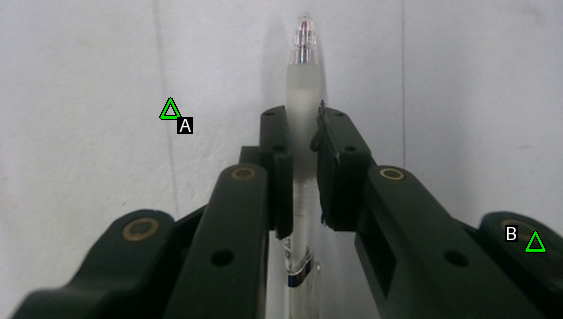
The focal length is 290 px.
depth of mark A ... 11.3 centimeters
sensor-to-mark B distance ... 6.1 centimeters
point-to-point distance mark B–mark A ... 11.7 centimeters
